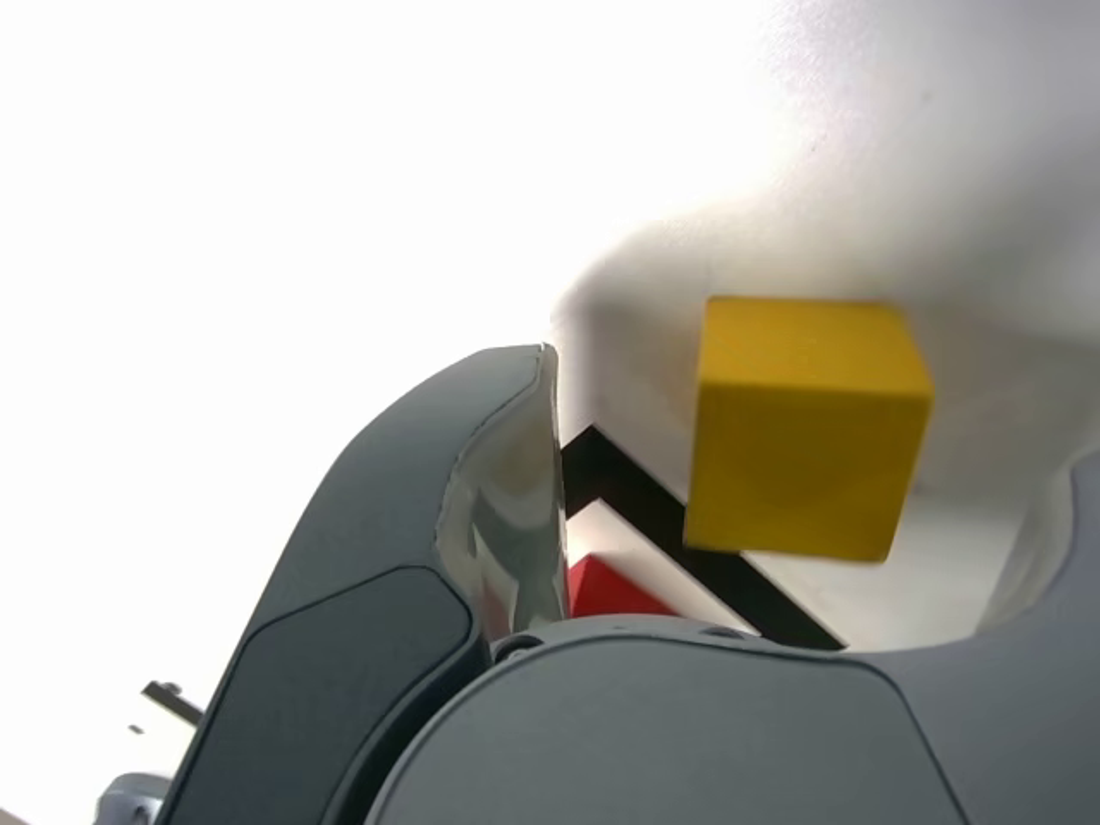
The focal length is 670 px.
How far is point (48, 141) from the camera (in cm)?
17.1
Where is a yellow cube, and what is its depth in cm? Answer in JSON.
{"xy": [815, 387], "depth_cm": 11.6}
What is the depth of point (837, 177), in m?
0.133
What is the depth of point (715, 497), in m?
0.132
